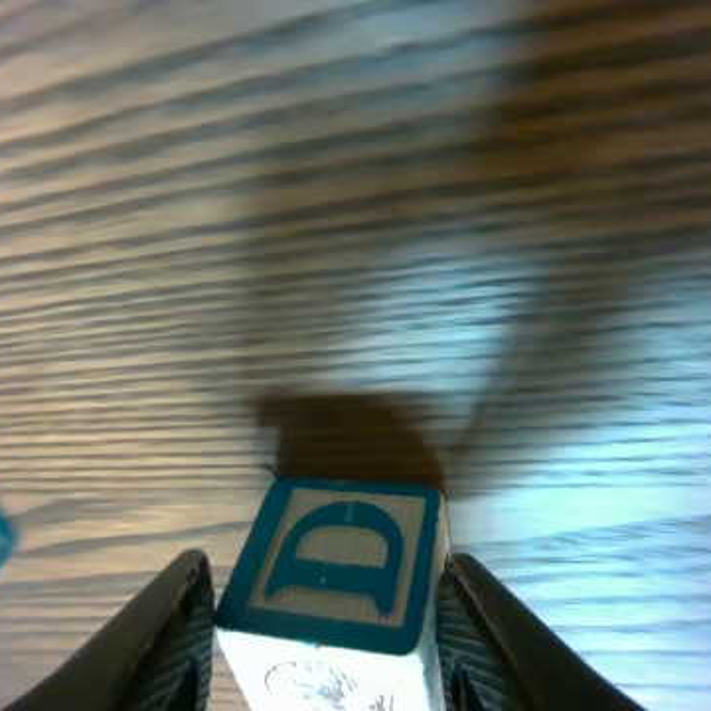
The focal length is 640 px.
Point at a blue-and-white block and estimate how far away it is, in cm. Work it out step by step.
Pixel: (324, 609)
Edges: (224, 593), (432, 598)
Size in pixels = √((432 - 224)² + (598 - 593)²) = 208 px
Real size ≈ 3.0 cm
Depth = focal length × real size / size in pixels = 640 × 3.0 / 208 = 9.2 cm
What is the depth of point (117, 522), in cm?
13.6
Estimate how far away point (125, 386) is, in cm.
10.9
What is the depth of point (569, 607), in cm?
11.4
